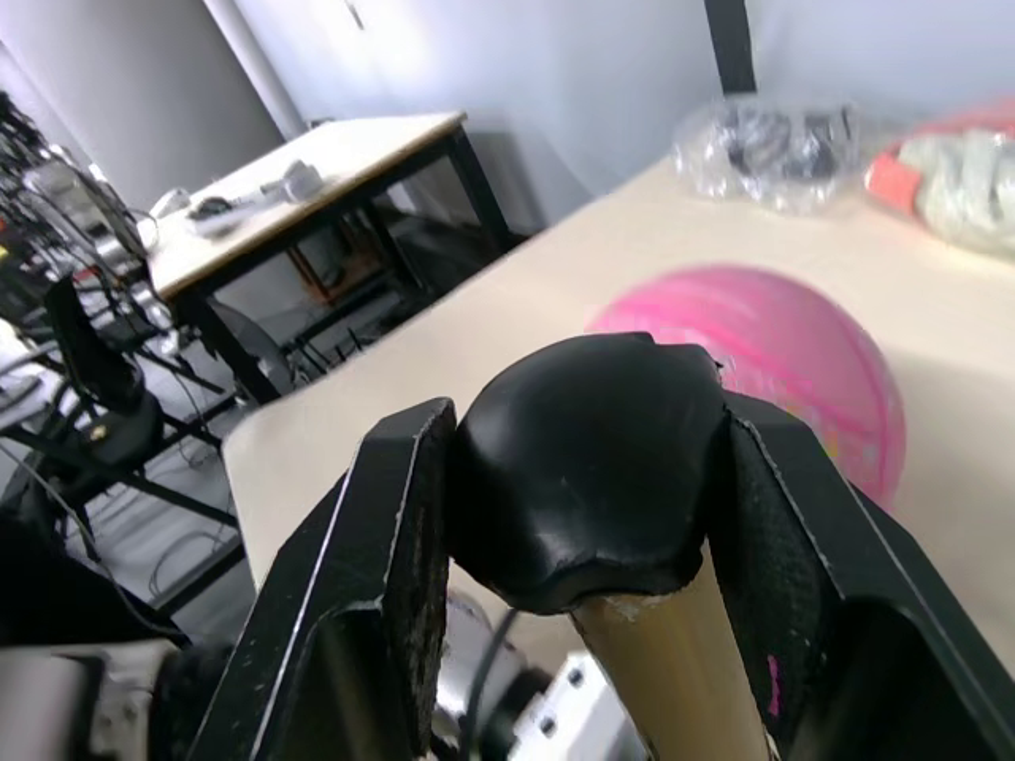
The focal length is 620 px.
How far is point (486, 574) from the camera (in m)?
0.082
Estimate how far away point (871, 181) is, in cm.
55.8
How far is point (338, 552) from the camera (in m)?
0.063
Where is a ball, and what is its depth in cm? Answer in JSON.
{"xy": [787, 347], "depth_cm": 25.4}
